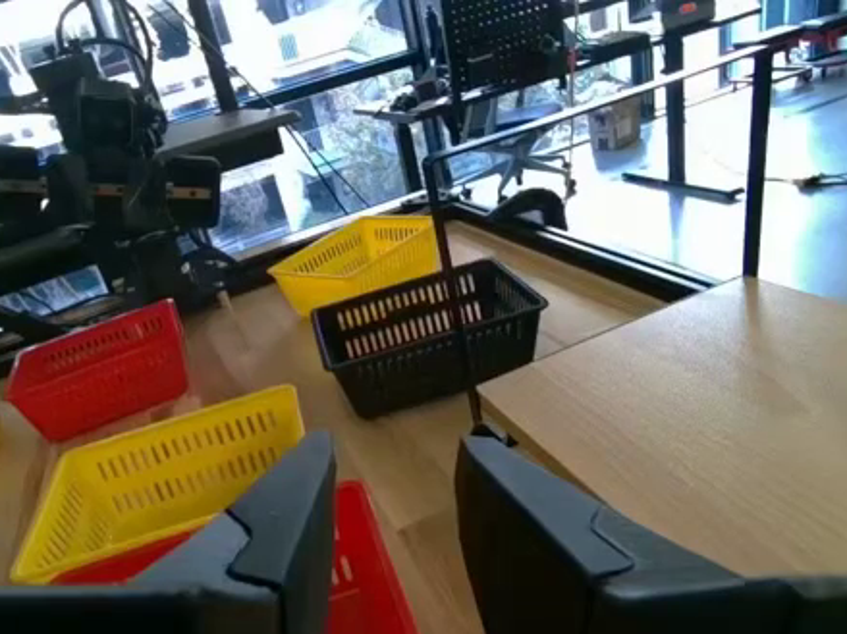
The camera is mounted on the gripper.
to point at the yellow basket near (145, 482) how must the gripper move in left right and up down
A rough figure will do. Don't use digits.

left by fourteen centimetres; down by seventeen centimetres

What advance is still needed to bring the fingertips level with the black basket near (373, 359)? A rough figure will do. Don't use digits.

twenty-nine centimetres

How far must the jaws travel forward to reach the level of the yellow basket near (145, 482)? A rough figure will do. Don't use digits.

twenty-five centimetres

